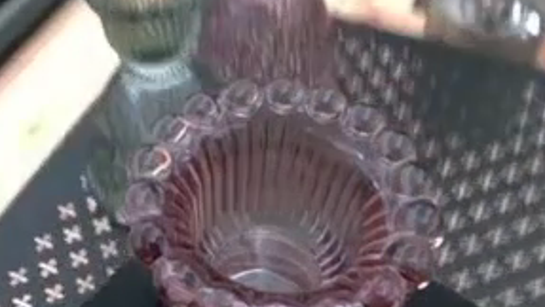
Input: Please report the distance between the lens and the spot at pixel (464,279).
Output: Approx. 8.7 in
Input: Which is closer to the camera if you compare the spot at pixel (352,40) and the spot at pixel (206,76)?
Output: The spot at pixel (206,76)
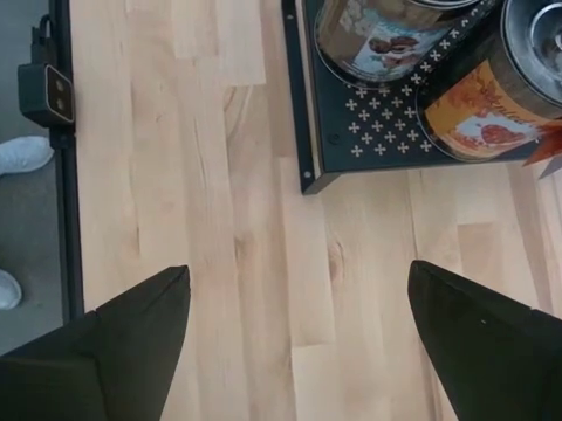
Input: Please report the distance between the lens and the spot at pixel (160,144).
Output: Approx. 14.9 in
Input: Which is closer to the camera if you compare the spot at pixel (27,281) and the spot at pixel (323,42)?
Output: The spot at pixel (323,42)
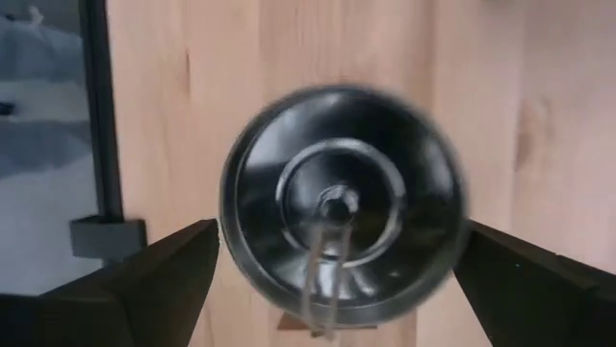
Input: Please report the distance between the lens and the spot at pixel (343,67).
Output: Approx. 6.9 in
Input: Which is closer to the camera if you compare the spot at pixel (168,40) and the spot at pixel (476,238)?
Output: The spot at pixel (476,238)
